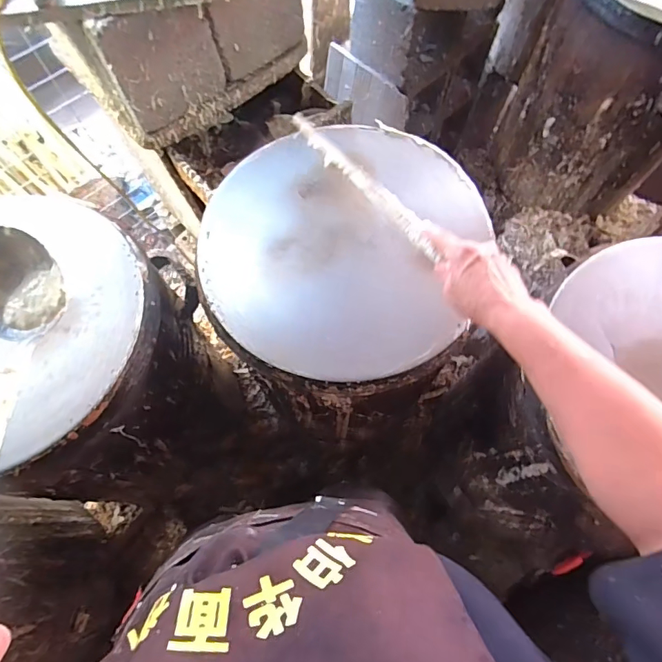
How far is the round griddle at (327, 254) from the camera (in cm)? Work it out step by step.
Opposite edges: (198, 236), (494, 236)
True size: about 38.4 cm
Apparent size = 494 - 198 = 296 px
Focal length: about 450 px
Depth = focal length * true size / apparent size = 450 * 38.4 / 296 = 58.4 cm
